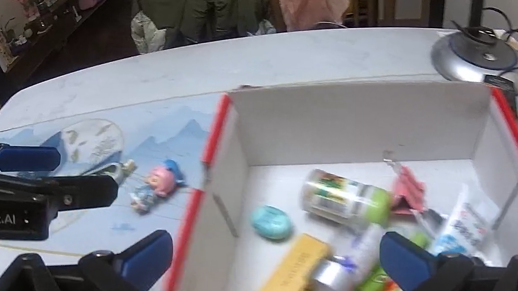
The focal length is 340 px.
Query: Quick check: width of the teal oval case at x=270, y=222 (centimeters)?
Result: I'd say 4.5 centimeters.
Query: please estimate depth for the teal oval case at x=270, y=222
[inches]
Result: The camera is 12.7 inches from the teal oval case at x=270, y=222.
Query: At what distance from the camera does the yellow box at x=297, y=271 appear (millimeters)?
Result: 271 millimeters, roughly.
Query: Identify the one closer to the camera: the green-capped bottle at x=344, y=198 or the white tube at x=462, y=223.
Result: I'd say the white tube.
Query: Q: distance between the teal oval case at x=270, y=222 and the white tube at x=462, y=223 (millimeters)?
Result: Roughly 178 millimeters.
